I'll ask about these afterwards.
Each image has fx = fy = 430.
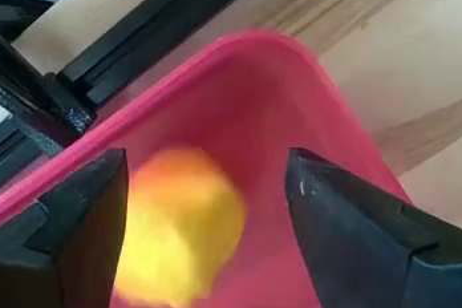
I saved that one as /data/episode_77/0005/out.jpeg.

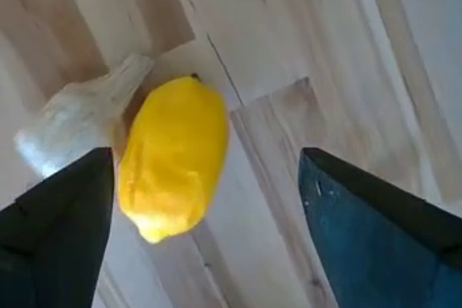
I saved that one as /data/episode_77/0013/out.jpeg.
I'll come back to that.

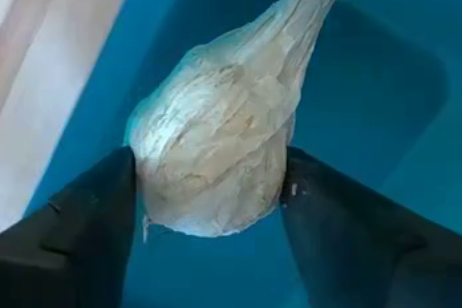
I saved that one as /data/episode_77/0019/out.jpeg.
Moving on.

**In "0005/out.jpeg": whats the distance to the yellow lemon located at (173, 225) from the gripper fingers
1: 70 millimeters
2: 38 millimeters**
2

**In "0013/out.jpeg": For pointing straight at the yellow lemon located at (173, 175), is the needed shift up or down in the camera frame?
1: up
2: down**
2

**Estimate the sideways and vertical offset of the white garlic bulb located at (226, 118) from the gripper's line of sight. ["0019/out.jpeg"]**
Right by 2 millimeters, up by 18 millimeters

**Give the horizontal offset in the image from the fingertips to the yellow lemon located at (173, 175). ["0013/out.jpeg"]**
Left by 10 millimeters

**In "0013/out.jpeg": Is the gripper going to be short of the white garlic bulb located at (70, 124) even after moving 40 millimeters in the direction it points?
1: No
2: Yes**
2

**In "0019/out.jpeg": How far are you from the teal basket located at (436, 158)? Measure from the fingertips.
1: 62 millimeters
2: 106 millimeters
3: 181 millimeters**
2

